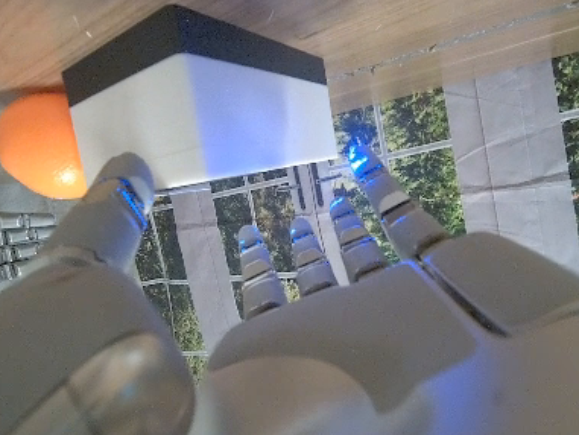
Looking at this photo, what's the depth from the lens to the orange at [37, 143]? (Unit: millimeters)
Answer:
I'd say 233 mm.
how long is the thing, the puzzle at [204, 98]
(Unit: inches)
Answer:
It measures roughly 7.3 in.
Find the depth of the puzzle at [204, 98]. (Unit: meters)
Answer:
Maybe 0.180 m.
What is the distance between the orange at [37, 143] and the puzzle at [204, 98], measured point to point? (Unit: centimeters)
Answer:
I'd say 14.2 cm.
